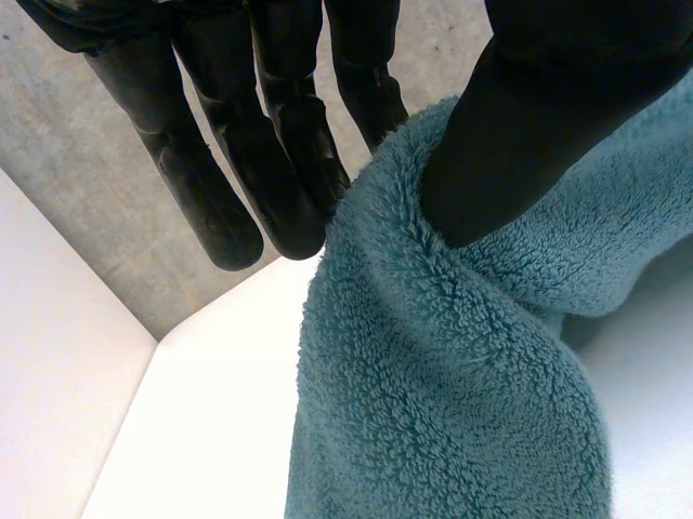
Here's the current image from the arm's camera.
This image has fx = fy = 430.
<question>Where along the depth axis is the surface at (99, 305), counting from the camera? (Unit: m) Reply in plain English.</question>
<answer>The surface at (99, 305) lies at roughly 0.630 m from the camera.</answer>
<question>Depth to the surface at (23, 355), please. (Unit: m) Reply in plain English.</question>
<answer>In camera coordinates, the surface at (23, 355) has a depth of 0.464 m.</answer>
<question>Give me the range from the camera to the surface at (47, 264). (Unit: m) Reply in plain English.</question>
<answer>From the lens, the surface at (47, 264) is about 0.581 m away.</answer>
<question>Where along the depth axis is the surface at (441, 27), counting from the camera? (Unit: m) Reply in plain English.</question>
<answer>Along the camera's viewing axis, the surface at (441, 27) is 0.692 m out.</answer>
